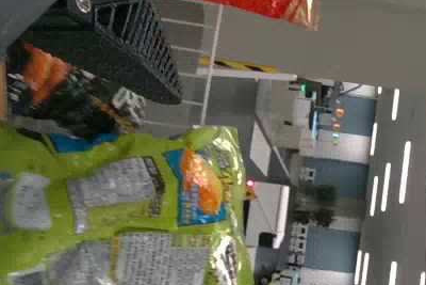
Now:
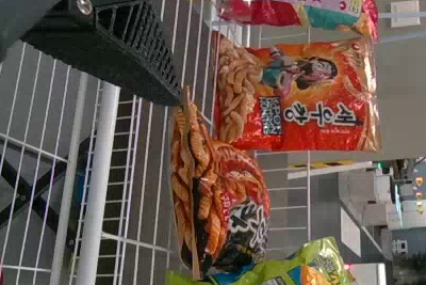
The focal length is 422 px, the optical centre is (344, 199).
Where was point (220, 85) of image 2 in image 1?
out of view
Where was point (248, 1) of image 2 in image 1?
out of view
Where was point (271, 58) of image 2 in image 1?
out of view
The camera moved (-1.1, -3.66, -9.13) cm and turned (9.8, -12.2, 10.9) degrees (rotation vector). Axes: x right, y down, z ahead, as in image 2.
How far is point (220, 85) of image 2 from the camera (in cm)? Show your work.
In image 1: out of view, so can't triangulate
Depth: about 52.0 cm
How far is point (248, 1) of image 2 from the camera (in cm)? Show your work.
In image 1: out of view, so can't triangulate
Depth: about 55.2 cm
